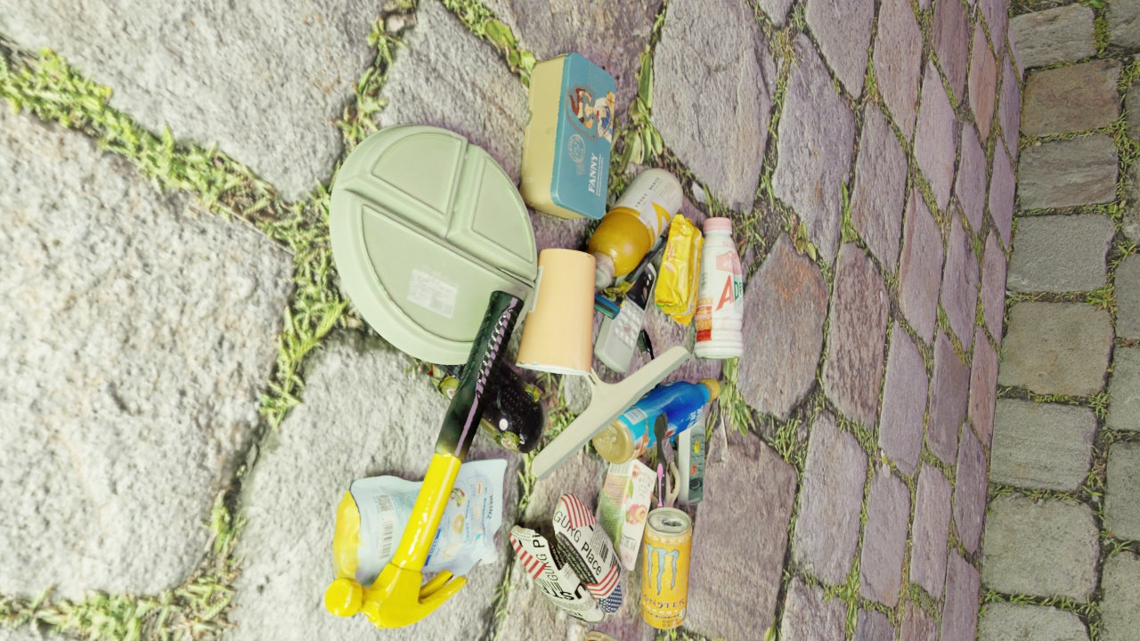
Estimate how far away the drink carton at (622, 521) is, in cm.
97.6
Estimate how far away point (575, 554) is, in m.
0.844
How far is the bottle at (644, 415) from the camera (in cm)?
102.2
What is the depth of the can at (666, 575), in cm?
101.0
